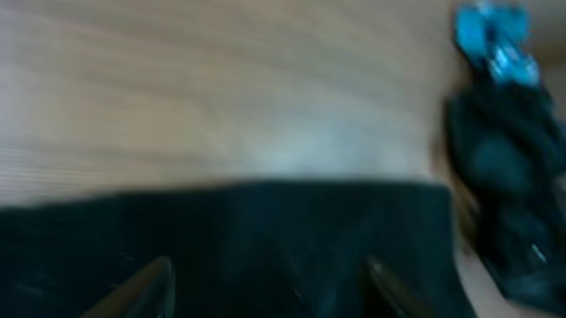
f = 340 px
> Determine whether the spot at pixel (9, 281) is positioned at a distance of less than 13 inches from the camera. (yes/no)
yes
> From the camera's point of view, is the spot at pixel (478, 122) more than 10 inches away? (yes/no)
yes
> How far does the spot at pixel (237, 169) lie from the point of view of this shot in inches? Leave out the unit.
11.4
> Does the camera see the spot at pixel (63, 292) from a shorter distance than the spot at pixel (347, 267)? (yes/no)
yes
